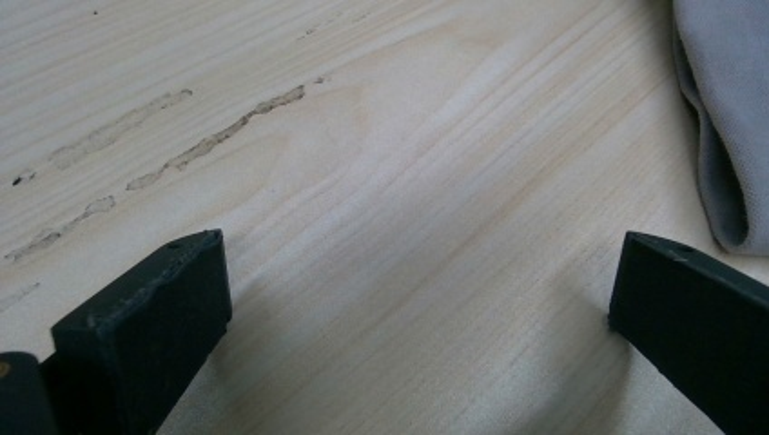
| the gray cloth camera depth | 123 mm |
